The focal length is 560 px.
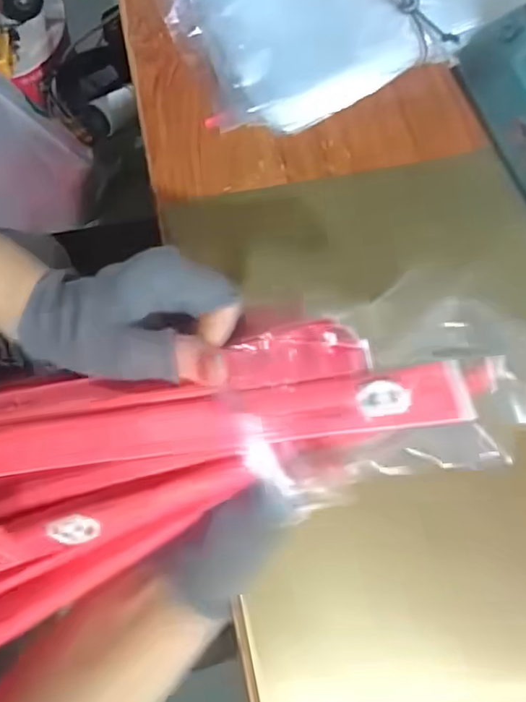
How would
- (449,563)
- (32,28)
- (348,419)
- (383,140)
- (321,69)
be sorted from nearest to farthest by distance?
(348,419) < (321,69) < (383,140) < (449,563) < (32,28)

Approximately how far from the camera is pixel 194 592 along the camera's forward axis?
0.31 meters

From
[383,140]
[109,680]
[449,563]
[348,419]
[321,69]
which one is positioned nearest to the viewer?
[348,419]

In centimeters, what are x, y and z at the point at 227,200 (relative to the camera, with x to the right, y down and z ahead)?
(-3.4, -13.9, 49.0)

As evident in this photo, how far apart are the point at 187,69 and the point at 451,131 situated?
27.7 cm

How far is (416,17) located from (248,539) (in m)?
0.46

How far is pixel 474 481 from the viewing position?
65.4cm

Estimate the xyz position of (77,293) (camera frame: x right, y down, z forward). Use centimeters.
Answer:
(-10.0, -3.2, 28.5)

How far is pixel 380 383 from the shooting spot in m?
0.26

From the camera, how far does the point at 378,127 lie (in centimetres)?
54.3

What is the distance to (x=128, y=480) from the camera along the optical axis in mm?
266

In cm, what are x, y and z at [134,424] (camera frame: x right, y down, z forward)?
(-6.3, 3.2, 26.9)

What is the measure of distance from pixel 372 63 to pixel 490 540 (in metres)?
0.46

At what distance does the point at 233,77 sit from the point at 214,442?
366mm

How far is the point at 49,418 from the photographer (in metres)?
0.27

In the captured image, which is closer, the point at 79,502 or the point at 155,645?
the point at 79,502

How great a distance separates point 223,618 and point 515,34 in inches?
19.47

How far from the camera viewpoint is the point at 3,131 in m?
0.70

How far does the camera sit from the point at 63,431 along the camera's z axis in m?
0.27

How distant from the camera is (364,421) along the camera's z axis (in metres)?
0.26

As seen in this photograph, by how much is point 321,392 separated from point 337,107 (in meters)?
0.34

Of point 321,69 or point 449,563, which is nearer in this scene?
point 321,69
